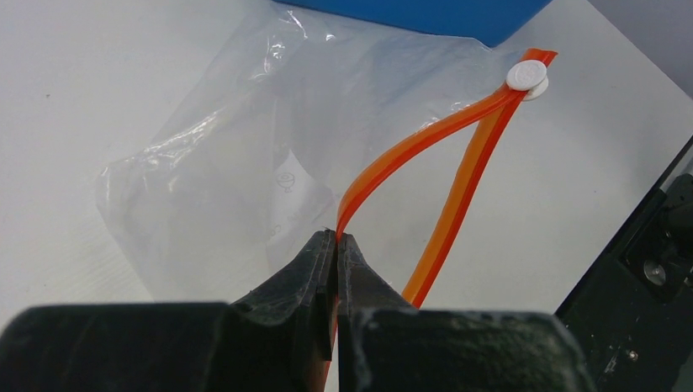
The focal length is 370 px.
Is point column 137, row 67 in front of point column 347, row 44, as seen from the camera? Answer: yes
I'm trying to figure out if the bag at column 206, row 169 or point column 342, row 106 is closer to the camera. Which? Answer: bag at column 206, row 169
which is deeper point column 341, row 134 or point column 570, row 162 Answer: point column 570, row 162
